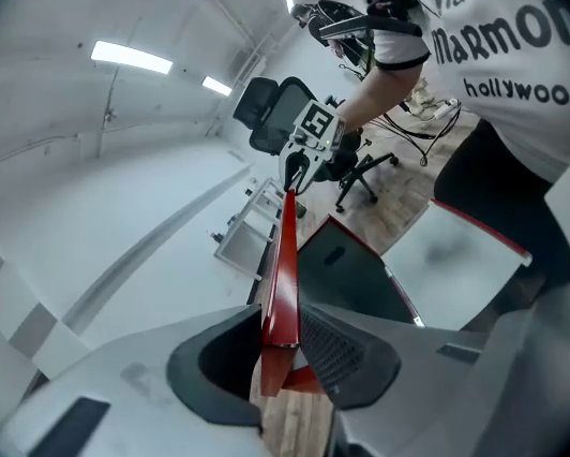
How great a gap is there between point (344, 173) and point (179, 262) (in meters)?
1.92

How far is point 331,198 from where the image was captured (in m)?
1.86

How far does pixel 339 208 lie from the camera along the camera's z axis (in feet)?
4.72

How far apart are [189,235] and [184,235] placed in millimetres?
60

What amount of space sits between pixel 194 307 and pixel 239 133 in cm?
498.7

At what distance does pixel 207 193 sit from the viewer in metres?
2.64

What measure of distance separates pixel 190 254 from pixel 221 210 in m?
1.12

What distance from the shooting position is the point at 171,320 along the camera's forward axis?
47.95 inches

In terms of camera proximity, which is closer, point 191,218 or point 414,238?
point 414,238

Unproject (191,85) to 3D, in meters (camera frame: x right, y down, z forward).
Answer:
(-1.960, -3.040, 2.428)

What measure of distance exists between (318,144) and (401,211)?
0.81 m

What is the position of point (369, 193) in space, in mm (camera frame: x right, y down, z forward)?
(681, -279, 1219)

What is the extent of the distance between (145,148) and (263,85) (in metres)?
2.92

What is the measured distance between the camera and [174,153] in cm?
266.1

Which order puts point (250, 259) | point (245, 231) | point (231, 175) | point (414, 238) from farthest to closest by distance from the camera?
point (231, 175) > point (245, 231) > point (250, 259) > point (414, 238)

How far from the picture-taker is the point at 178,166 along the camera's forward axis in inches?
99.47

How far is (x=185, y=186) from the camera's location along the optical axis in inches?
92.57

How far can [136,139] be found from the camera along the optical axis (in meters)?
2.01

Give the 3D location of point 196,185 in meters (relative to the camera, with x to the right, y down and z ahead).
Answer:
(-1.535, -0.756, 2.544)

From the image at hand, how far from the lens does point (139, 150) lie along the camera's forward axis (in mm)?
2075

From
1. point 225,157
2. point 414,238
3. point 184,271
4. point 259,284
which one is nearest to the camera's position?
point 414,238

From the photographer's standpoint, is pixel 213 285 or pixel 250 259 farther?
pixel 250 259

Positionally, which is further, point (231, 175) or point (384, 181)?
point (231, 175)
